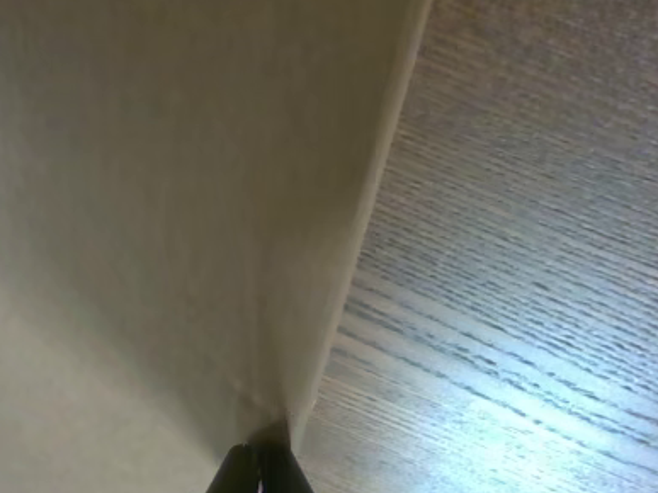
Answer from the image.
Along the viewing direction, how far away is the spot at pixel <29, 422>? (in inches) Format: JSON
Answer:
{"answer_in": 9.8}
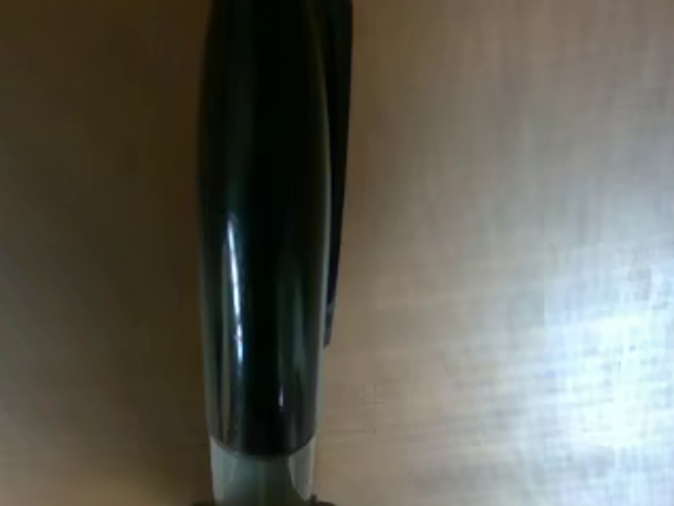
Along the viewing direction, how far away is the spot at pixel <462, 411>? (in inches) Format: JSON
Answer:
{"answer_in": 3.7}
